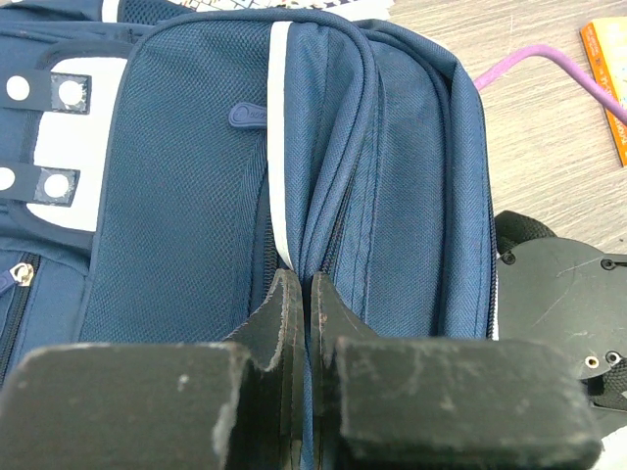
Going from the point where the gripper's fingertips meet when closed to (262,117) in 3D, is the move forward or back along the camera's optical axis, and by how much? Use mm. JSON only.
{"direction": "forward", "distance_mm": 26}

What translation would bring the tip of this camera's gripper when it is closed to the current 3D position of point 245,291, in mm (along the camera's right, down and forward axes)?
(-27, 6, 21)

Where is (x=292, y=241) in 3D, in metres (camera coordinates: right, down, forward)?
(-0.008, 0.002, 0.142)

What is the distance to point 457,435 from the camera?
3.0 centimetres

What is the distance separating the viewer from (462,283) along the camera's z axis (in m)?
0.15

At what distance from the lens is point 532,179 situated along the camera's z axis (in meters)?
0.46

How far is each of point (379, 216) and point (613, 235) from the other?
18.02 inches

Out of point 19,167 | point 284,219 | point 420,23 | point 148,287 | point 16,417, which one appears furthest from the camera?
point 420,23

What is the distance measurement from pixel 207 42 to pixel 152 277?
11.1cm

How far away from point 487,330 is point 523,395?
0.13 meters

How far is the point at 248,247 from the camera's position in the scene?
171mm

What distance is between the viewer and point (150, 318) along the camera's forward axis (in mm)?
176

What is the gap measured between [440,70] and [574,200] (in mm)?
399

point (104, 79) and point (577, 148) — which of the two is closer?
point (104, 79)

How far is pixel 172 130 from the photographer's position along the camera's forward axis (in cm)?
18.1

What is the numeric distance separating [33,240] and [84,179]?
1.78 inches

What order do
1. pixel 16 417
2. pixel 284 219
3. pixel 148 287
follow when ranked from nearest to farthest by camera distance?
pixel 16 417 → pixel 284 219 → pixel 148 287

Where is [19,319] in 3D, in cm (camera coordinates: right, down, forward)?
(-16.0, 4.5, 20.5)

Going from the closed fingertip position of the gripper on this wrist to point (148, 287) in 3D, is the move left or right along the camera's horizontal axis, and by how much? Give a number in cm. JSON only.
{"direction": "left", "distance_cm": 7.3}

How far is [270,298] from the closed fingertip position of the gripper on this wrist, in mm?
37

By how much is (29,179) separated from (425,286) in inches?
9.31

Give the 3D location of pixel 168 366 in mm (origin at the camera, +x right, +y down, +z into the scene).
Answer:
(-13, 11, 33)

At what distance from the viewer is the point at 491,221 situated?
0.505 feet

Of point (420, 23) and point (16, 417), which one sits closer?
point (16, 417)

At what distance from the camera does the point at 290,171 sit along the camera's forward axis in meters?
0.14

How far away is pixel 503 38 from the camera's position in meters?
0.50

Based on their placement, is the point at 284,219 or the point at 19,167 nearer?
the point at 284,219
